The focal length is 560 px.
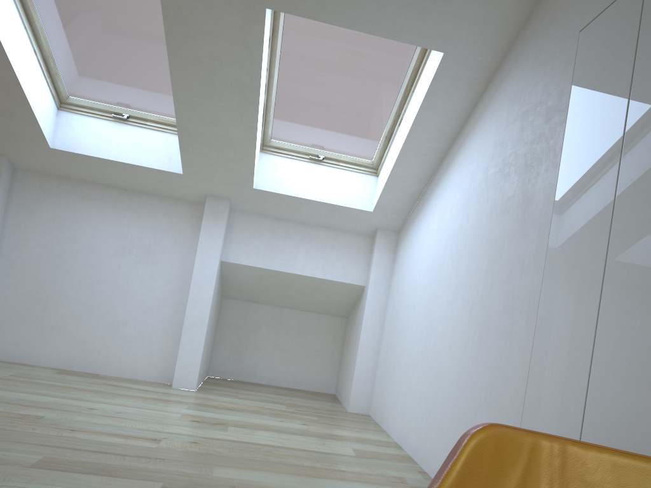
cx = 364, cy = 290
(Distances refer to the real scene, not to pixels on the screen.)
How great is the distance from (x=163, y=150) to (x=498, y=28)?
2.90m

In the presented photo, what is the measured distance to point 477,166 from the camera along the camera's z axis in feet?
11.4

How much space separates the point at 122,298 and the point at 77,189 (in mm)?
1034

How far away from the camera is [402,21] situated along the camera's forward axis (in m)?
3.17

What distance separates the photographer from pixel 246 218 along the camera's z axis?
5.20 m

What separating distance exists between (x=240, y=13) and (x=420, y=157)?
1636 millimetres

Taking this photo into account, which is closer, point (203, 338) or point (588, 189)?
point (588, 189)

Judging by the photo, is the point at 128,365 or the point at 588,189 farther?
the point at 128,365

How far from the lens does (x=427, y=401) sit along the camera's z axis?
11.9 ft

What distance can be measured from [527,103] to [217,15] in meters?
1.83

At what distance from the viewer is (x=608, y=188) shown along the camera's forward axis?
2.04 meters

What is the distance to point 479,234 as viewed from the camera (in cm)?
325

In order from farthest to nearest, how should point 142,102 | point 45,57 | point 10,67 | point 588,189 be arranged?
point 142,102, point 45,57, point 10,67, point 588,189

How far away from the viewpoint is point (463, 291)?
3340 mm

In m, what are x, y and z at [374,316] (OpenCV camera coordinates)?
(0.09, 0.23, 5.21)

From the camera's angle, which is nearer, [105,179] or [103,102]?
[103,102]

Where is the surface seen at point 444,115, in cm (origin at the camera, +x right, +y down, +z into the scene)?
(54, -119, 381)

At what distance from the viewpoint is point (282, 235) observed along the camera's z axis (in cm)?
525

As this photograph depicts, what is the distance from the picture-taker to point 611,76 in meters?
2.15

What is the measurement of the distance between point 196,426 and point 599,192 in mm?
2763

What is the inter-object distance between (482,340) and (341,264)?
2.60m

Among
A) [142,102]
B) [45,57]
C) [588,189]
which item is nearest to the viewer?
[588,189]

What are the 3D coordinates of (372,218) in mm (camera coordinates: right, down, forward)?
(75, -656, 5098)
